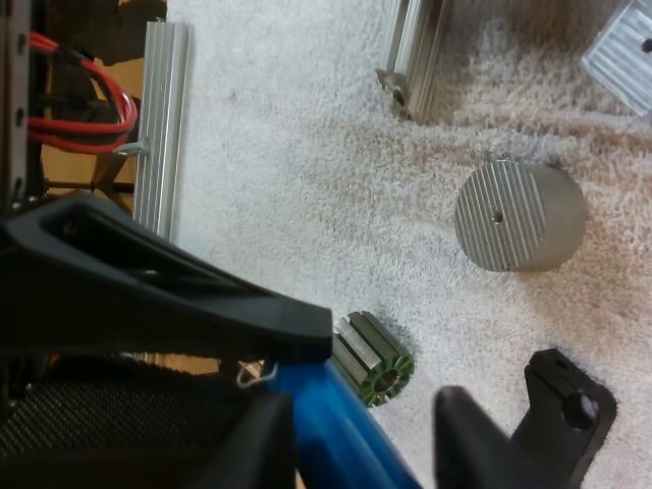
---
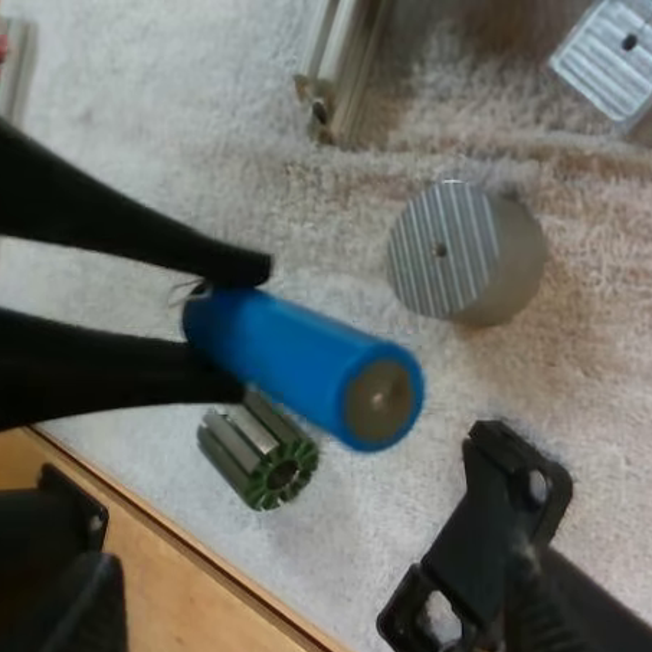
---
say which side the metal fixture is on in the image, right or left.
right
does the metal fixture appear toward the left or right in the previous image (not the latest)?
right
